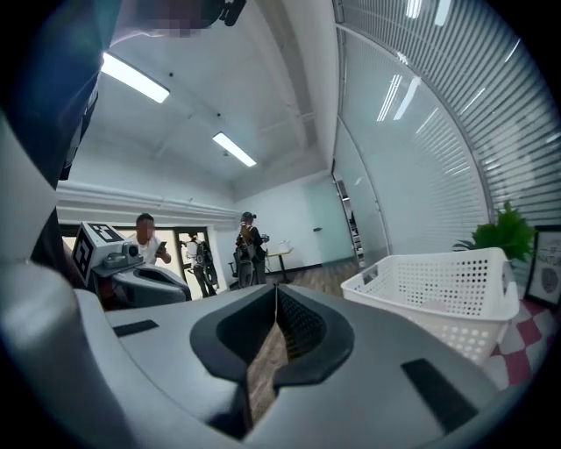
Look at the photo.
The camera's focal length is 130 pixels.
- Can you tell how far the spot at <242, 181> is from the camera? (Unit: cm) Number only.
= 409.4
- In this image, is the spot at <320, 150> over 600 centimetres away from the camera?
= No.
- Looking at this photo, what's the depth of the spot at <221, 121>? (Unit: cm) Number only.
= 207.0
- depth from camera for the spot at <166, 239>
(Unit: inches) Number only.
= 90.1
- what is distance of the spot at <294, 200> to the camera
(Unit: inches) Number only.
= 140.7
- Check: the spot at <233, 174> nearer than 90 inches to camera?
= No.
